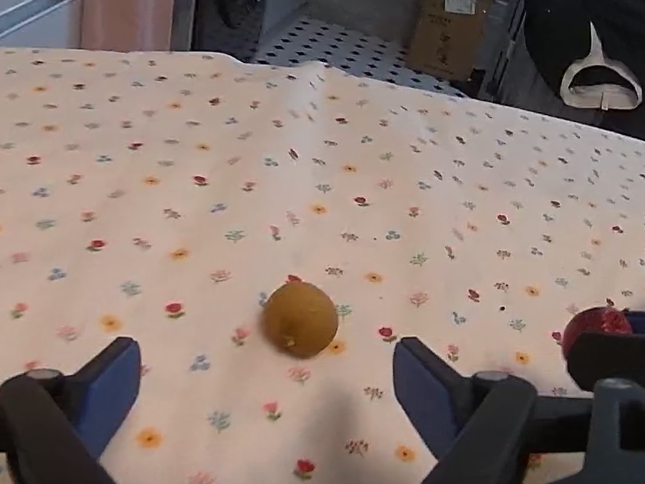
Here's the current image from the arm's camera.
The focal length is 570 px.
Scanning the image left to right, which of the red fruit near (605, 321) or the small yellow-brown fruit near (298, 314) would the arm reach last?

the red fruit

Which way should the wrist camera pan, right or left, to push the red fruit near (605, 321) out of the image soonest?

left

